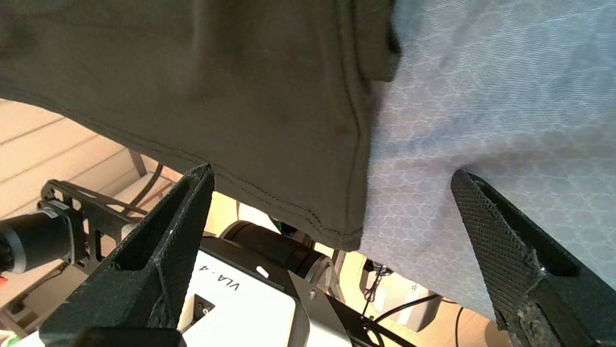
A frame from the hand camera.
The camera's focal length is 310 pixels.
**Report the depth value at the surface at x=27, y=151. No need to be exact.**
104 cm.

**Please identify which of the surface at x=552, y=286 and the surface at x=451, y=59 is nearest the camera.**
The surface at x=552, y=286.

**How far does the surface at x=51, y=211 lie from the point of view of this shot? No need to be exact.**
48 cm.

**Say the depth of the surface at x=310, y=160. No need to be exact.**
15 cm.

